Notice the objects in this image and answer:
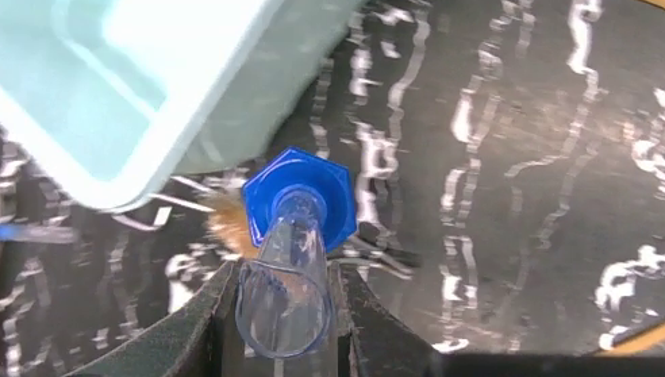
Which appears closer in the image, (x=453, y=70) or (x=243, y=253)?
(x=453, y=70)

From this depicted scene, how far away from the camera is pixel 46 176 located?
1.551 ft

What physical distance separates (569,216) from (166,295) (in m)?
0.284

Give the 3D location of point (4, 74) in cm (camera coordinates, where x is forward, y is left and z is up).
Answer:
(31.1, 17.7, 6.1)

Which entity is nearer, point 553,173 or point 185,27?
point 553,173

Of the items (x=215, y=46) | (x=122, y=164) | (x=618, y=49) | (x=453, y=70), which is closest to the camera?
(x=215, y=46)

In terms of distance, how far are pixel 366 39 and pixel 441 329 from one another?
0.613 ft

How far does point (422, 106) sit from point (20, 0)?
0.266m

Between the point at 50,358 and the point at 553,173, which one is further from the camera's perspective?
the point at 50,358

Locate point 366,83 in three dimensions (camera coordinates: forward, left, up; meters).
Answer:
(0.375, -0.022, 0.067)

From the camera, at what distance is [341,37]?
0.380 m

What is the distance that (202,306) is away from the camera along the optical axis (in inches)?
4.32

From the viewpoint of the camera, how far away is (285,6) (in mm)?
272

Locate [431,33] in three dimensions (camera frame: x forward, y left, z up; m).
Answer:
(0.359, -0.060, 0.094)

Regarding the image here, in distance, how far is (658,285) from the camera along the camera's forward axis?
0.318 meters

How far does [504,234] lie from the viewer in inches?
13.65

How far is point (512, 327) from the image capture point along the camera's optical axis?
1.136 ft

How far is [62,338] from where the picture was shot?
1.548 feet

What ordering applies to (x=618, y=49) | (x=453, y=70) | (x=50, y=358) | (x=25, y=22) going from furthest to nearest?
(x=50, y=358)
(x=25, y=22)
(x=453, y=70)
(x=618, y=49)

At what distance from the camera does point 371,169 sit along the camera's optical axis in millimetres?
375

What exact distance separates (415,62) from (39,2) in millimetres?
252

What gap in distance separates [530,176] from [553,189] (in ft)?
0.048

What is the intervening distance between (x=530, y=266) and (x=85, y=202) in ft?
0.802
